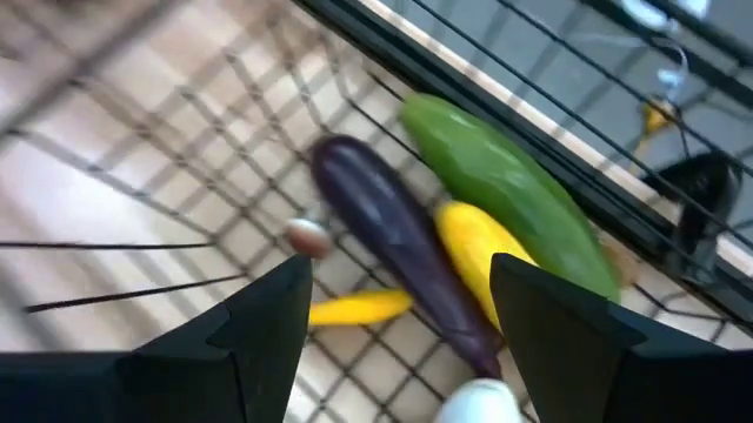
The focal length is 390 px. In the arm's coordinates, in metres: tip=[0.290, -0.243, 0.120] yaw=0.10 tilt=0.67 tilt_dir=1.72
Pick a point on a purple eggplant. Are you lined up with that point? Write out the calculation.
Purple eggplant: at (394, 240)
Spot straight below the gripper: (401, 301)
Offset right in the picture ≈ -0.003 m
Offset up in the picture ≈ 0.030 m
Picture right, in the arm's axes = (cos(yaw), sin(yaw)) = (cos(0.10), sin(0.10)) = (0.995, 0.100)
Picture up, in the arm's axes = (-sin(yaw), cos(yaw)) = (-0.100, 0.995)
Move = offset right · picture right + offset up · picture up = -0.003 · (0.995, 0.100) + 0.030 · (-0.100, 0.995) = (-0.006, 0.030) m
Target = tip + move = (0.290, -0.243) + (-0.006, 0.030) = (0.284, -0.213) m
Length of the move = √((-0.006)² + 0.030²) = 0.031 m
Lined up (within 0.02 m)? 0.031 ≥ 0.02, so no
